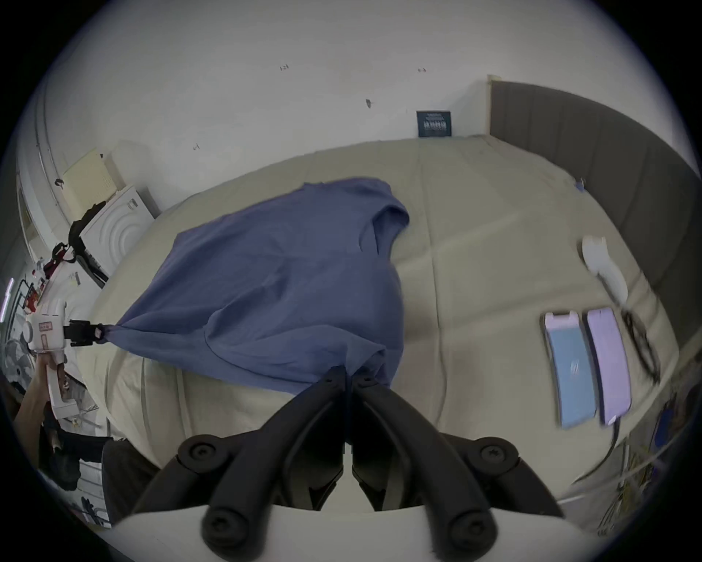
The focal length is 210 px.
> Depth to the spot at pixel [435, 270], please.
Maybe 10.2 inches.
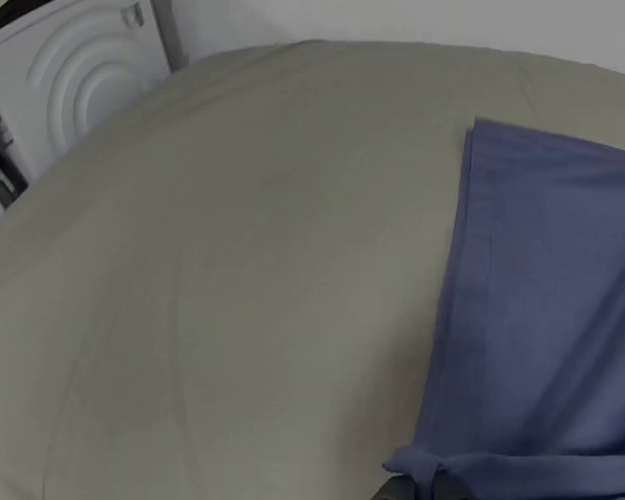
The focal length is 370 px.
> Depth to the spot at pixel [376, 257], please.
Maybe 10.7 inches.
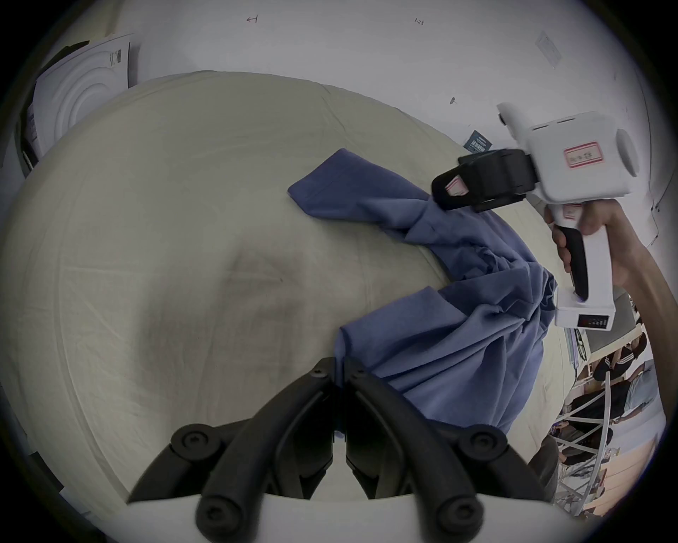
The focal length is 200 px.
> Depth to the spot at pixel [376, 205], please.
Maybe 6.4 inches.
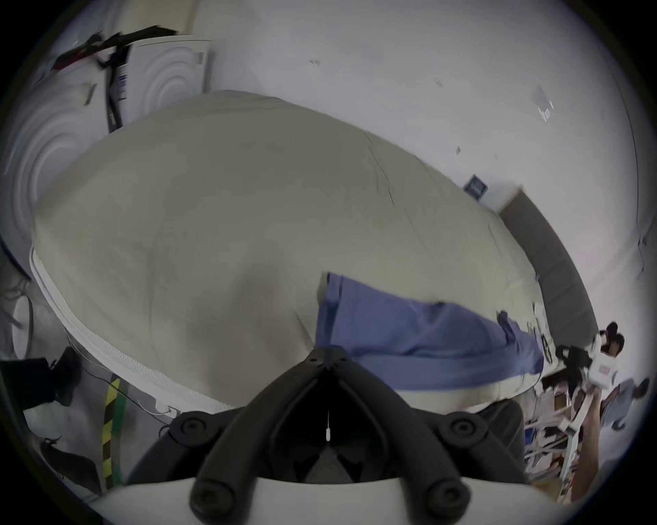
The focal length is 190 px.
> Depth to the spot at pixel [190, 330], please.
Maybe 6.0 inches.
